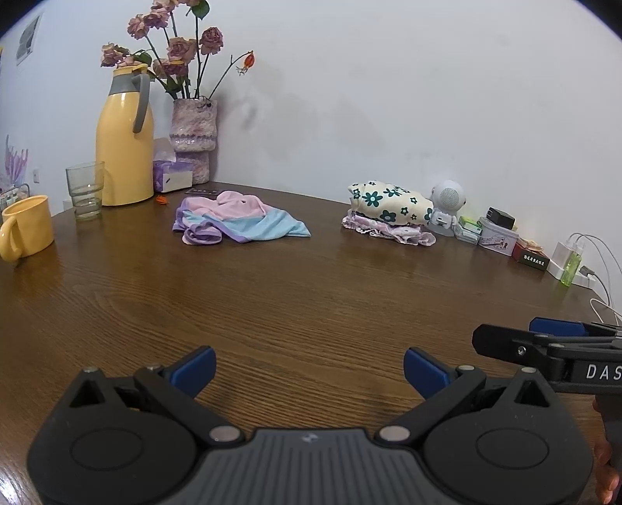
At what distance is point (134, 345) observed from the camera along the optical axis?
0.213 metres

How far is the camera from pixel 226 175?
0.788 m

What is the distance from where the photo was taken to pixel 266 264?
14.78 inches

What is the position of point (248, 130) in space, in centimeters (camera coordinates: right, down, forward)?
(-17.3, -41.6, 71.3)

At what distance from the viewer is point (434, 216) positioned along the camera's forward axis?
656 mm

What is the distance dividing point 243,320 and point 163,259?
0.163m

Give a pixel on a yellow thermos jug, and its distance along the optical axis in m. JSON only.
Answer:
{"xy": [123, 139], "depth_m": 0.443}

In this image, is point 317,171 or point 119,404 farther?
point 317,171

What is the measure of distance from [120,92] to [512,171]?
3.130 feet

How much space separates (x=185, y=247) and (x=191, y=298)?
132mm

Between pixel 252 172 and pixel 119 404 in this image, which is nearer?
pixel 119 404

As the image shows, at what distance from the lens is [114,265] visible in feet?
1.032

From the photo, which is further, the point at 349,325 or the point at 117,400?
the point at 349,325

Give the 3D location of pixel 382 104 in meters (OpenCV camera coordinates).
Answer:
(0.178, -0.438, 0.607)

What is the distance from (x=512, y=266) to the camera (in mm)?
546

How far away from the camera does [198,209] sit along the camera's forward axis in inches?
18.04

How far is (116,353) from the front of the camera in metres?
0.200

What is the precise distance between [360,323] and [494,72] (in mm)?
737
